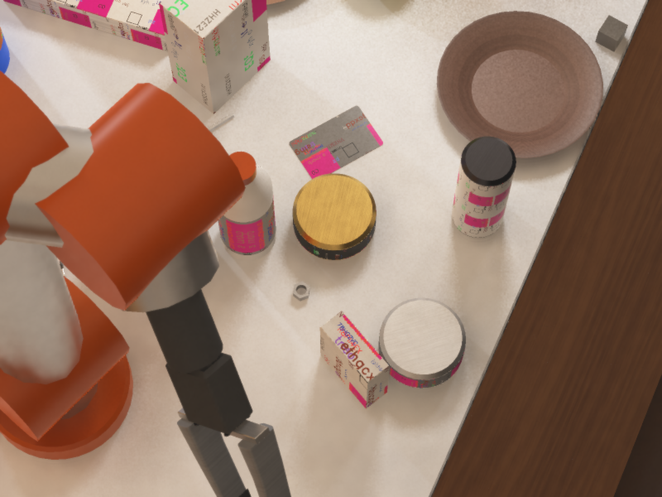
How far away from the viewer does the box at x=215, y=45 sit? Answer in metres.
Approximately 1.60m.
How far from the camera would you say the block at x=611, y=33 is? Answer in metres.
Somewhere near 1.72m.
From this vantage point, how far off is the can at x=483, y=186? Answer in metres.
1.54m, roughly.
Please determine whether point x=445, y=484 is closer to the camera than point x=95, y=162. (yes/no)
No.
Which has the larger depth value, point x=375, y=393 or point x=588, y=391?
The farther one is point x=588, y=391.
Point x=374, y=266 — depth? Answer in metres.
Looks like 1.64m.
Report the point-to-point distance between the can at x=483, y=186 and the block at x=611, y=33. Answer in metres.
Straight line: 0.29m.
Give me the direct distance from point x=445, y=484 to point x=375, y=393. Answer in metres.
I'd say 0.77m.
